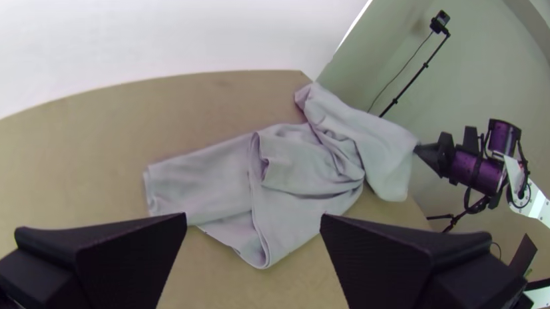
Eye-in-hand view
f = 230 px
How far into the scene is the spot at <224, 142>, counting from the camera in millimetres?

330

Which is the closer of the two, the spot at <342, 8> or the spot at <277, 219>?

spot at <277, 219>

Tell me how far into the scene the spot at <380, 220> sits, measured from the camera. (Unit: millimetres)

402

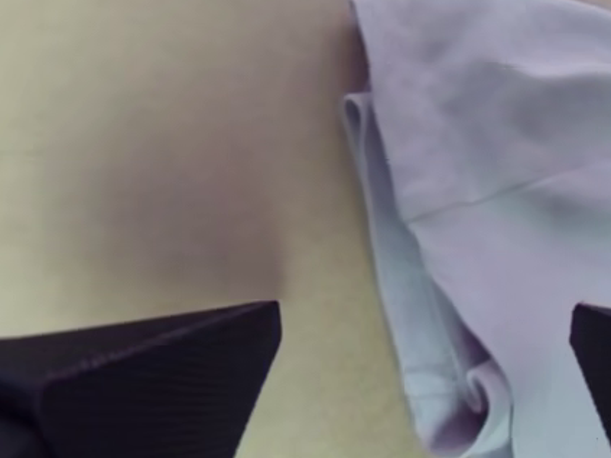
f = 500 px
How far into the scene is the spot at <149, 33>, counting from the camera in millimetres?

138

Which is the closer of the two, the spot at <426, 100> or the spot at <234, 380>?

spot at <234, 380>

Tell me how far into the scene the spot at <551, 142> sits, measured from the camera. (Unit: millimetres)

134

